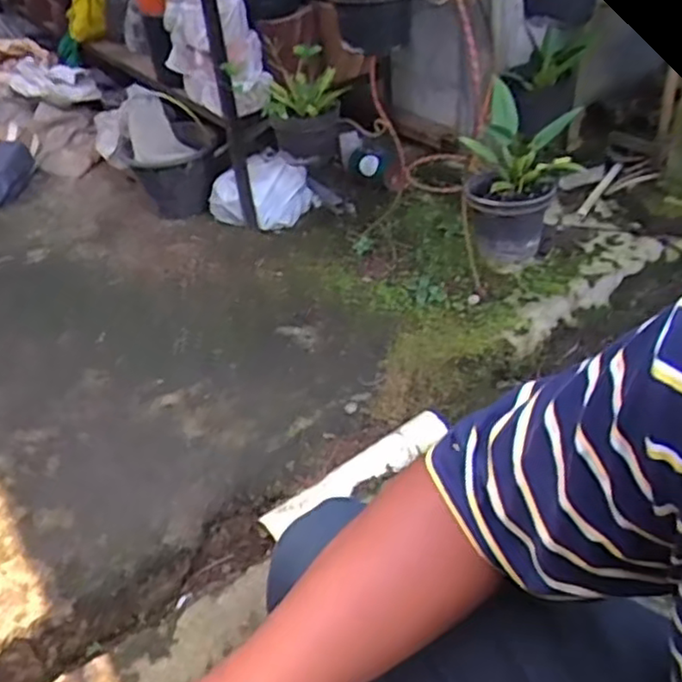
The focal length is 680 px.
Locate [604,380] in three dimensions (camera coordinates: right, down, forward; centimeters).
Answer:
(12.6, 1.9, 32.6)

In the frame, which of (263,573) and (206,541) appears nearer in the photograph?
(263,573)

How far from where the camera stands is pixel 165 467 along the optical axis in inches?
46.05

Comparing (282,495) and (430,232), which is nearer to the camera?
(282,495)

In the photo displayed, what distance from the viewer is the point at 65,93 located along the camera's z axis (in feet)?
7.402

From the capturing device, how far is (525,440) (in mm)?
389

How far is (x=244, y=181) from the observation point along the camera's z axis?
73.50 inches

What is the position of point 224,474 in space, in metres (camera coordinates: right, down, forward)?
(-0.206, 0.237, 1.202)

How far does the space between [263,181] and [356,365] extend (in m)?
0.661

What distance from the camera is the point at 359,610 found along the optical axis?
375 millimetres

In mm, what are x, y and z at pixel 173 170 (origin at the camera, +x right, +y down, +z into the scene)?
(-475, -484, 1927)

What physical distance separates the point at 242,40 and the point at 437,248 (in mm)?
702

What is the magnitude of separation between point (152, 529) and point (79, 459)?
222 mm

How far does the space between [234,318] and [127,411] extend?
1.039ft

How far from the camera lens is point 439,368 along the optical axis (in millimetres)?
1406

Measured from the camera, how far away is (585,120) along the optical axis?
1987 mm

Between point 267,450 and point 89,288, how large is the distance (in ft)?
2.683

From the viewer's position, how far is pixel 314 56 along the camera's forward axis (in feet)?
5.024

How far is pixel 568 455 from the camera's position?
0.344 meters

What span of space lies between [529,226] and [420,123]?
798 mm

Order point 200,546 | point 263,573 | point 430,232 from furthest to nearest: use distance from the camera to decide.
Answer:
point 430,232
point 200,546
point 263,573

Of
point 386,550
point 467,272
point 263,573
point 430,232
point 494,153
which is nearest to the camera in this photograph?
point 386,550
